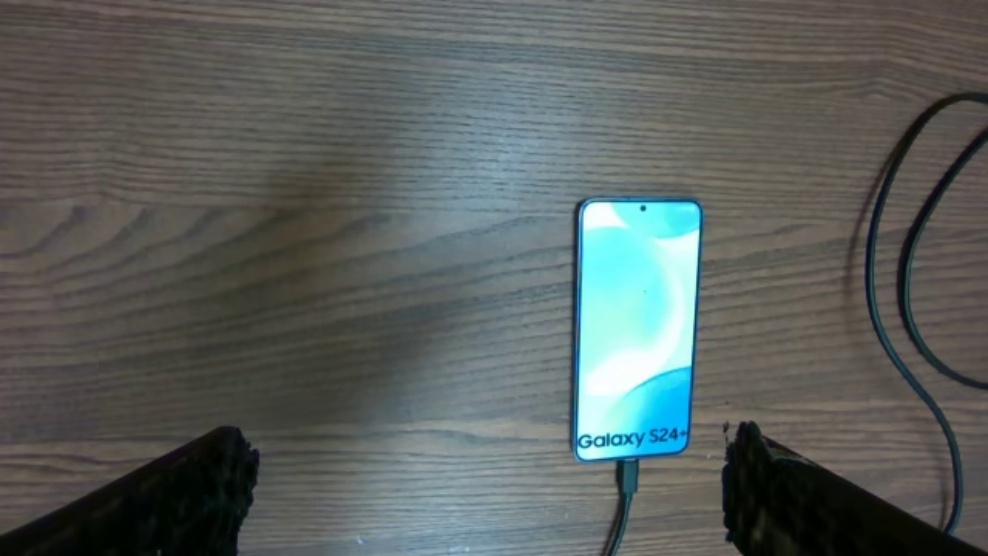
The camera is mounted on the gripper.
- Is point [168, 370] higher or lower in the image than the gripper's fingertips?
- Higher
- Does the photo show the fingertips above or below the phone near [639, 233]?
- Below
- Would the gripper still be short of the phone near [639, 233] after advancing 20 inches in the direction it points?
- Nope
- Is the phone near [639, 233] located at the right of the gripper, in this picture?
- Yep
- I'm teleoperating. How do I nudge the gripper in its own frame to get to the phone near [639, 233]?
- Right by 3.3 inches, then down by 1.2 inches, then forward by 7.8 inches
